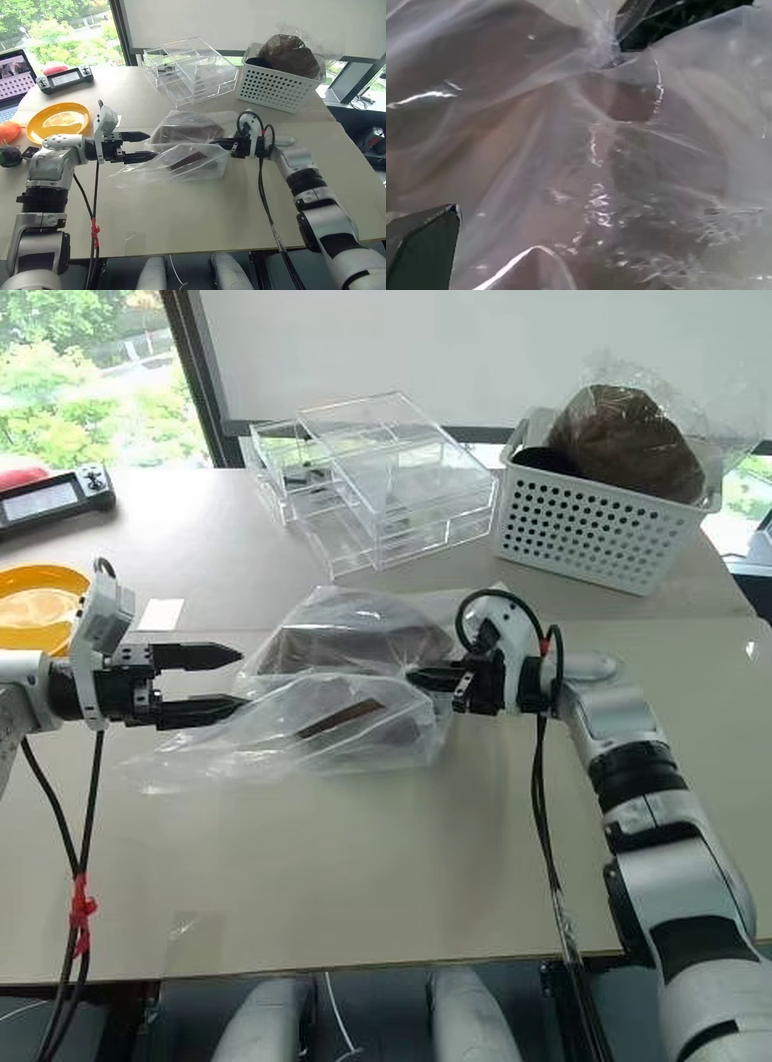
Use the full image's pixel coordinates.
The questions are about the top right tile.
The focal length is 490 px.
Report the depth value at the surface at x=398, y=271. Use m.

The depth is 0.069 m.

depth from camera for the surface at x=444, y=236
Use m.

That's 0.090 m.

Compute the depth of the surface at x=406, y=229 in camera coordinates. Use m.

Depth: 0.078 m.

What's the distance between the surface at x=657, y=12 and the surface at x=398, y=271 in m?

Roughly 0.160 m.

